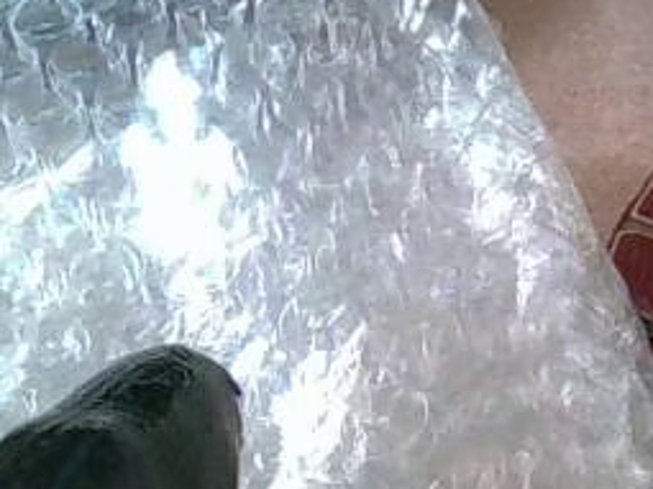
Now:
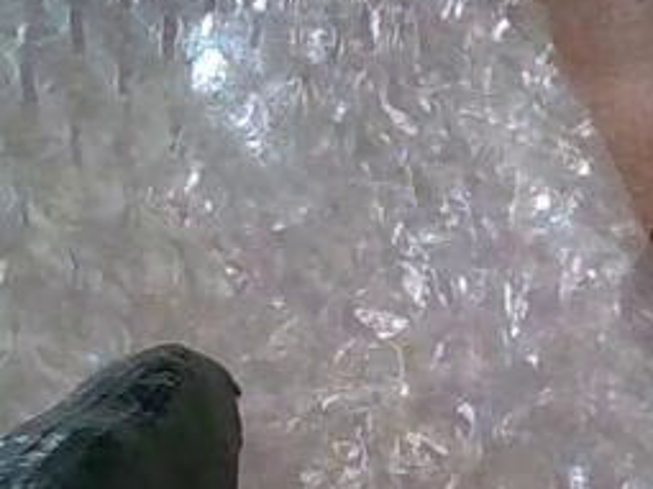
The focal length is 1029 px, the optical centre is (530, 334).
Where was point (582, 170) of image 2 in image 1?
[535, 173]
